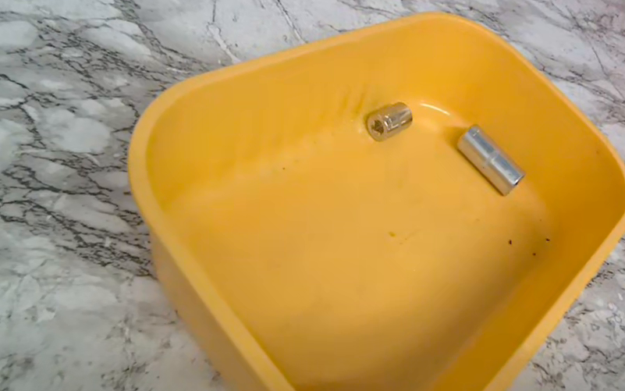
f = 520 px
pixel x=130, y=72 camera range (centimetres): 29
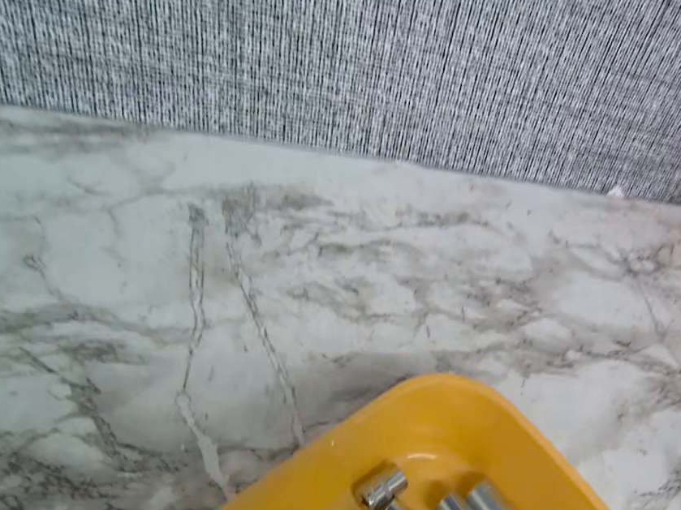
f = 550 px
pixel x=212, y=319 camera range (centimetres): 36
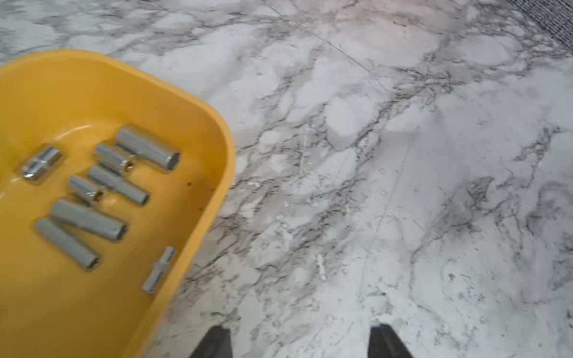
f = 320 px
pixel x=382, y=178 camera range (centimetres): 28
